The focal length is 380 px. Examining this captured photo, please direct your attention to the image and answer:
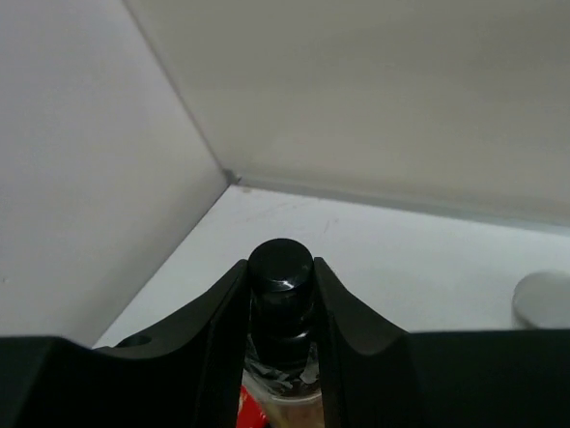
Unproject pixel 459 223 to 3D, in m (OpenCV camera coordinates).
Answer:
(0.264, 0.015, 0.567)

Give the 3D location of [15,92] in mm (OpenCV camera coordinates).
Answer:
(-411, -186, 586)

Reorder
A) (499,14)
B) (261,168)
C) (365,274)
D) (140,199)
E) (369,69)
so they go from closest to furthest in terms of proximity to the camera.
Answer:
1. (499,14)
2. (369,69)
3. (365,274)
4. (140,199)
5. (261,168)

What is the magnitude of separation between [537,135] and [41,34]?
0.727 m

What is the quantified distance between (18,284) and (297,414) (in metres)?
0.647

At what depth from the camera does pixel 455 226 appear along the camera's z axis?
22.31 inches

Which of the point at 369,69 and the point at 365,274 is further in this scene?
the point at 365,274

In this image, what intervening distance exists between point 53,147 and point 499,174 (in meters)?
0.699

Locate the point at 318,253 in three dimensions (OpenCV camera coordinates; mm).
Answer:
(55, 66, 629)

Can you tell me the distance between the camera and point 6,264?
24.12 inches

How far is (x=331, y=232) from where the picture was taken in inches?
25.67

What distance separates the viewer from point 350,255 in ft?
1.973

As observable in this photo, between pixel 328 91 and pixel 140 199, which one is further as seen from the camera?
pixel 140 199

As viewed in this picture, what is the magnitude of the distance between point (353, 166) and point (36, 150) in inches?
20.74

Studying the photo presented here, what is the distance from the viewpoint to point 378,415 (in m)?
0.044

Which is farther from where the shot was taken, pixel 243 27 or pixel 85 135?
pixel 85 135

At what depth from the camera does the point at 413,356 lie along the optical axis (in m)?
0.032

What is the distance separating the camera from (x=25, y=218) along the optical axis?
624 mm

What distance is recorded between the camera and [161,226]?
838mm

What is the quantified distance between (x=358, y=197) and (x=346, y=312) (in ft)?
2.011

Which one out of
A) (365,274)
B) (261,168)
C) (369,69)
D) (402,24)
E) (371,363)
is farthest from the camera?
(261,168)

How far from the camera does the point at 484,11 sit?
1.259 feet

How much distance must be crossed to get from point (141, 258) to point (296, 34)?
0.548 meters
